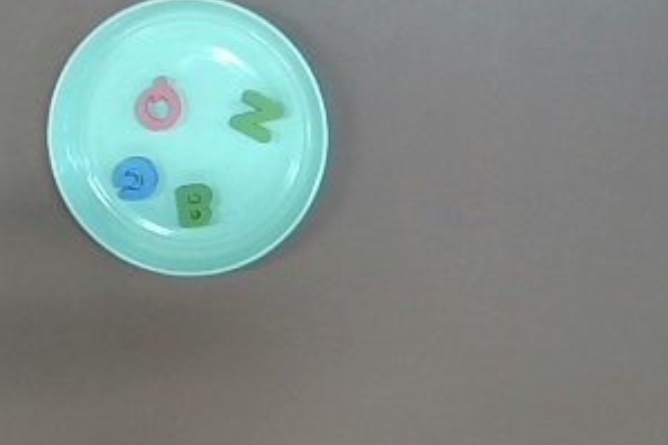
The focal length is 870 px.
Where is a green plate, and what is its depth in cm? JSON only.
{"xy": [186, 106], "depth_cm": 63.0}
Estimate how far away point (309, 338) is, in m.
0.660
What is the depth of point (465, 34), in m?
0.617
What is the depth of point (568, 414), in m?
0.662
